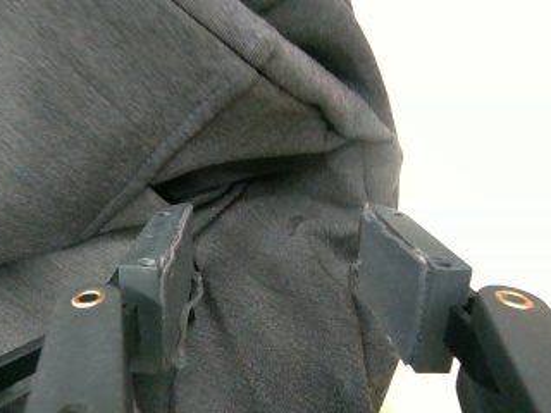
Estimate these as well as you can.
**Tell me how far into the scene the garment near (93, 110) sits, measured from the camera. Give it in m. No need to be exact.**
0.12

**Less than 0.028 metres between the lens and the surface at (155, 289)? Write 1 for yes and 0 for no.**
0

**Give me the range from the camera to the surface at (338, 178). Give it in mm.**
115

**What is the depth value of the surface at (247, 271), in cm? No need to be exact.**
11

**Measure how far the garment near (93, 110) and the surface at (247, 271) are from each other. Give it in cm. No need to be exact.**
7

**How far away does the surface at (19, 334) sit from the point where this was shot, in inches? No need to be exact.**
4

